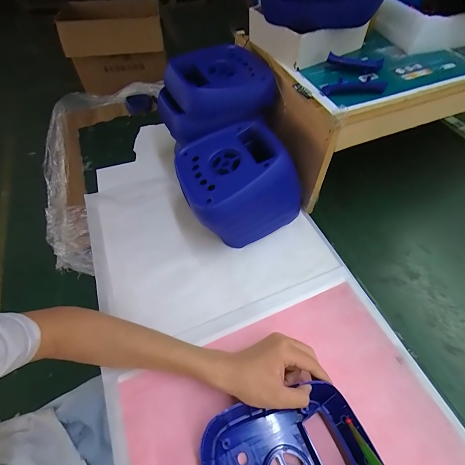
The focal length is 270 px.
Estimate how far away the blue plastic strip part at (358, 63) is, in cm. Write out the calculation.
Edge pixels: (326, 59), (382, 66)
True span ≈ 8.8 cm
Span in pixels = sqrt((382 - 326)^2 + (66 - 59)^2) = 56 px
Distance from the camera = focal length * true span / span in pixels = 270 * 8.8 / 56 = 42.4 cm
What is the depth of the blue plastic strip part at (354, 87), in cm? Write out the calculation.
Edge pixels: (321, 88), (386, 85)
True span ≈ 9.4 cm
Span in pixels = sqrt((386 - 321)^2 + (88 - 85)^2) = 65 px
Distance from the camera = focal length * true span / span in pixels = 270 * 9.4 / 65 = 39.0 cm
